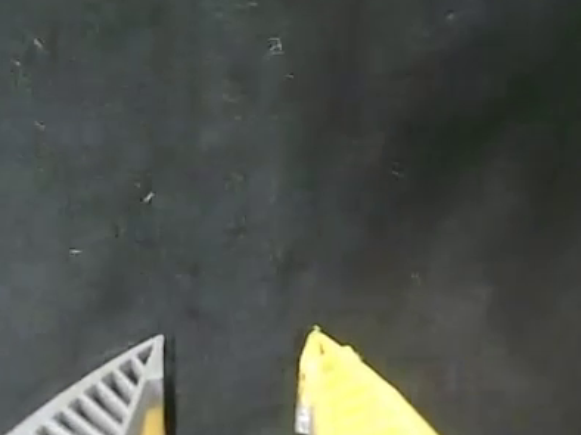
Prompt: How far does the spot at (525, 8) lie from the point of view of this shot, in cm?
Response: Around 18.1 centimetres.

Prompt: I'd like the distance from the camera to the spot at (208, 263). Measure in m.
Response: The spot at (208, 263) sits about 0.194 metres away.

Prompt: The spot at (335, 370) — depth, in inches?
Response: Somewhere near 4.7 inches.

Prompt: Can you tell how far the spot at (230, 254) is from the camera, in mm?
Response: 193 millimetres or so.

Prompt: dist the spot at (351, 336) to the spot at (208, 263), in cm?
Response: I'd say 4.7 centimetres.

